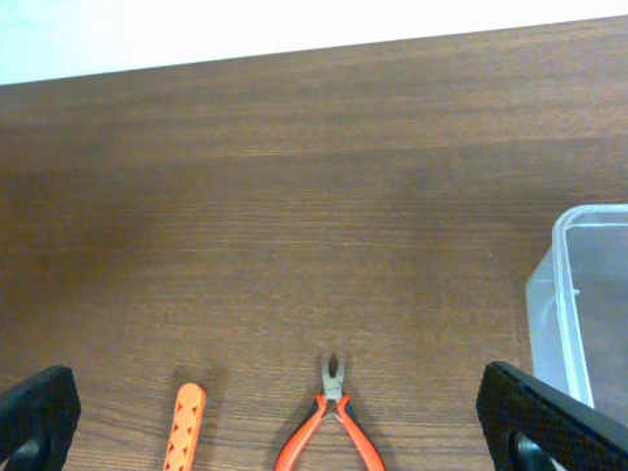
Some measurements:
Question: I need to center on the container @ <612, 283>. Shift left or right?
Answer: Right

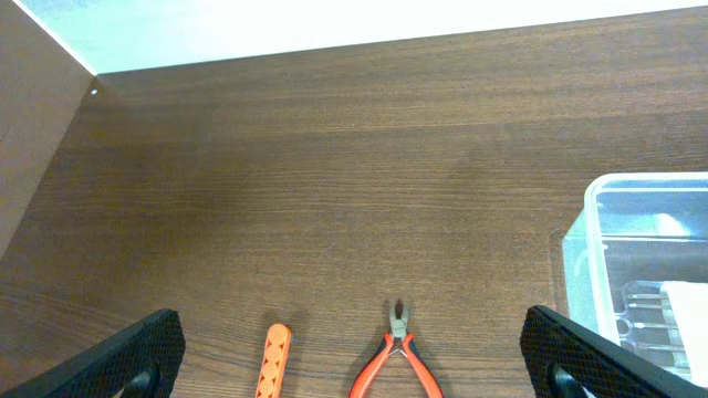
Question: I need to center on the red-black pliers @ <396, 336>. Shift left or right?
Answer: Right

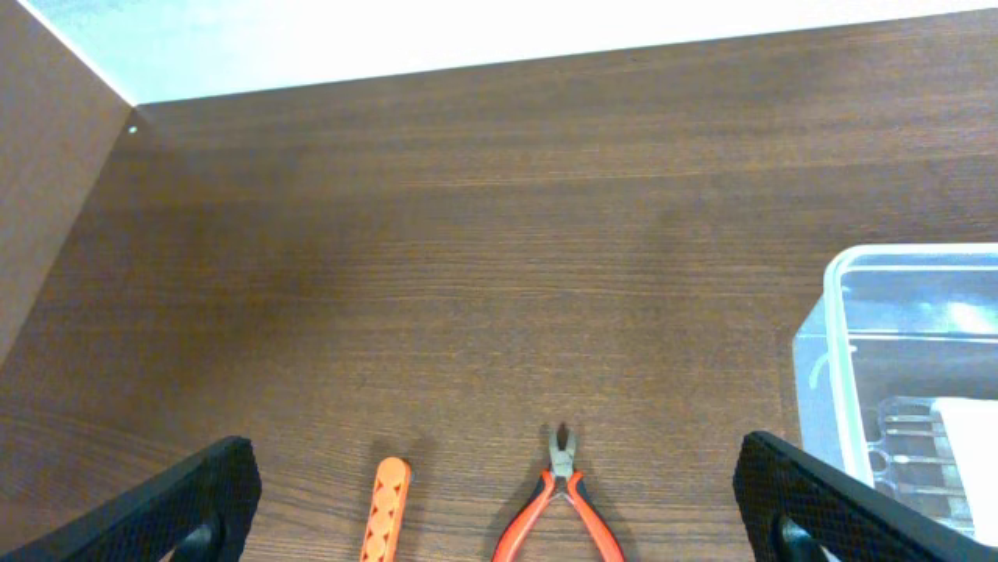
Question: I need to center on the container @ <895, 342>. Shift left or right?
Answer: Right

